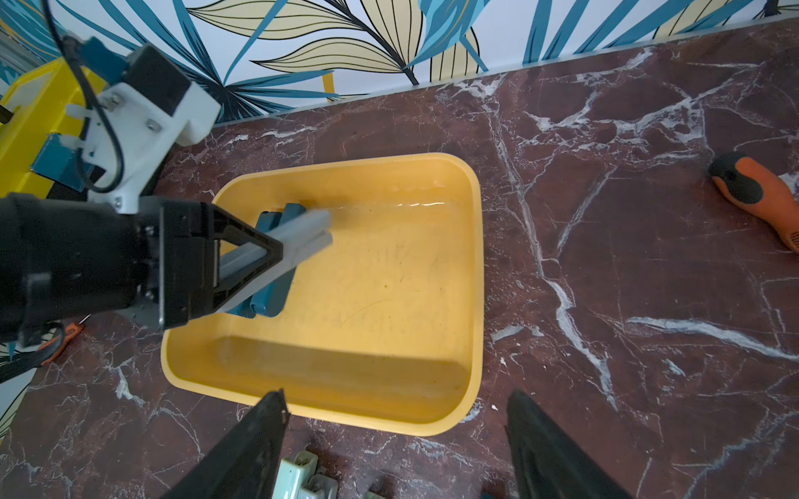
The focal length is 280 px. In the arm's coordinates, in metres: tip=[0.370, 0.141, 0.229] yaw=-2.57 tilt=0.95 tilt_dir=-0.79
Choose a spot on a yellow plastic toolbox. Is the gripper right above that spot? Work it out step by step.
Yellow plastic toolbox: at (370, 349)
Going straight down, the gripper lands at: (452, 396)
Gap right in the image ≈ -0.088 m
Gap up in the image ≈ 0.045 m
Image right, in the arm's axes = (cos(yaw), sin(yaw)) = (cos(-2.57), sin(-2.57)) = (-0.841, -0.541)
Image up, in the arm's axes = (-sin(yaw), cos(yaw)) = (0.541, -0.841)
Move = gap right × image right + gap up × image up = -0.088 × (-0.841, -0.541) + 0.045 × (0.541, -0.841) = (0.098, 0.010) m
New position = tip + move = (0.370, 0.141) + (0.098, 0.010) = (0.468, 0.151) m
Distance to move = √(0.098² + 0.010²) = 0.099 m
Lined up (within 0.02 m)? 0.099 ≥ 0.02, so no
